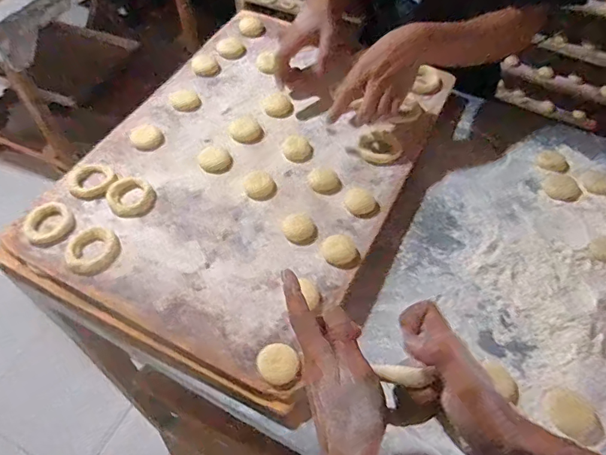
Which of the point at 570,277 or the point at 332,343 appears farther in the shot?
the point at 570,277

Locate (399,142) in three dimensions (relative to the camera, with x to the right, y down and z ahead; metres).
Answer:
(0.141, -0.124, 0.667)

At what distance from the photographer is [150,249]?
1.864 feet

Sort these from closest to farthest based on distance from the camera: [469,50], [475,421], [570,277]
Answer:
[475,421] → [570,277] → [469,50]

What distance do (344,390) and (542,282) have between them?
1.190 ft

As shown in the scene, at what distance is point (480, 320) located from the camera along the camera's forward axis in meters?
0.552

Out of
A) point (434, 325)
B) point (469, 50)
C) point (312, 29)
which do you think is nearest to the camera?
point (434, 325)

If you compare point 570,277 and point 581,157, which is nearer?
point 570,277

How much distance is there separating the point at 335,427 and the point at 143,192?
1.375 ft

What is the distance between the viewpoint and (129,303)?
52.4 centimetres

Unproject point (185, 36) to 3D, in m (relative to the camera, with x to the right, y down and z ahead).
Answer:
(-0.531, -0.865, 2.073)

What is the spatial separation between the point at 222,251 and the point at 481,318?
0.325 m

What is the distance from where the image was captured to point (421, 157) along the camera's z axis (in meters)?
0.675

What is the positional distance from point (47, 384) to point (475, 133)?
1.464 metres

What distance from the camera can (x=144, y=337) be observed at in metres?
0.515

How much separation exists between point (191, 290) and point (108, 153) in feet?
0.864

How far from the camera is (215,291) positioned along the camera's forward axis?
53.6 cm

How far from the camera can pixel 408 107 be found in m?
0.705

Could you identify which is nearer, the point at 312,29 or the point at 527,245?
the point at 527,245

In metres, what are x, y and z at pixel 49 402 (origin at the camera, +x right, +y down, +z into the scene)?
(-0.787, 0.542, 1.420)

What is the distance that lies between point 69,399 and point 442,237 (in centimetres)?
132.7

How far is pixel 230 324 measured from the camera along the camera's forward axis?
0.512 meters

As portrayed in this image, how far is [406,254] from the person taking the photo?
608 millimetres
